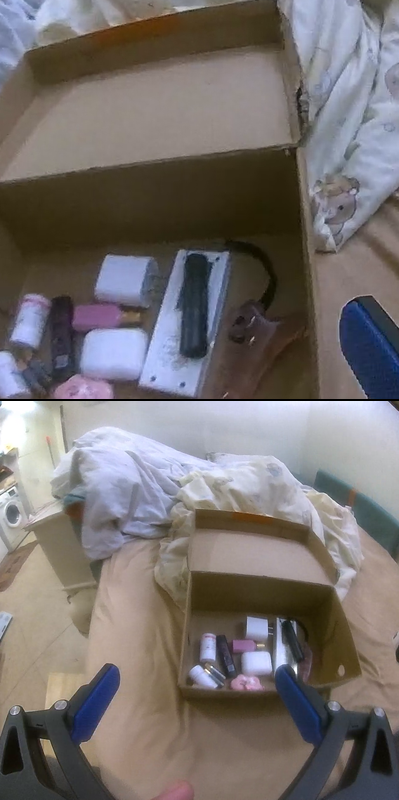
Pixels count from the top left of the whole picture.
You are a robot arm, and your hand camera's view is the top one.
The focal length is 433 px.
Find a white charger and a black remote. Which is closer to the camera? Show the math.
White charger: pixel (121, 277), depth ≈ 35.2 cm
Black remote: pixel (193, 306), depth ≈ 30.6 cm
Depths: 30.6 < 35.2
Closer to the camera: black remote
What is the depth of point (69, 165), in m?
0.348
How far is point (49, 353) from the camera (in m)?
0.348
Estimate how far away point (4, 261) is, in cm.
39.0
